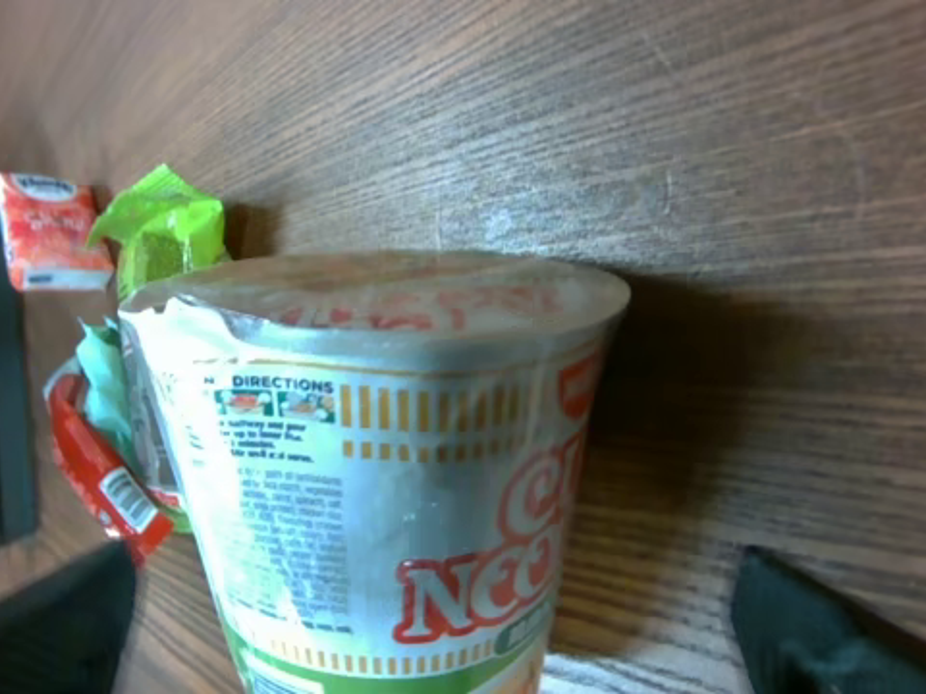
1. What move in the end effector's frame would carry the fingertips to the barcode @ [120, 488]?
Left by 15.1 centimeters, down by 11.5 centimeters, forward by 17.0 centimeters.
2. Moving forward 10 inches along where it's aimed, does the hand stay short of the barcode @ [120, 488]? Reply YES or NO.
NO.
